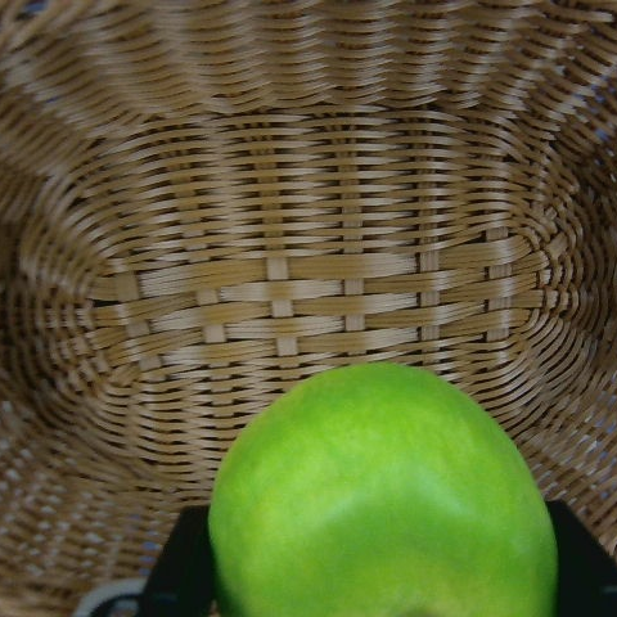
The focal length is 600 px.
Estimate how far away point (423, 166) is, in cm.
26.0
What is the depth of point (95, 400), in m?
0.262
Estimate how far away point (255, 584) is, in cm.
12.7
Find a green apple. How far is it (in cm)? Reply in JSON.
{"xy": [381, 503], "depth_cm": 12.5}
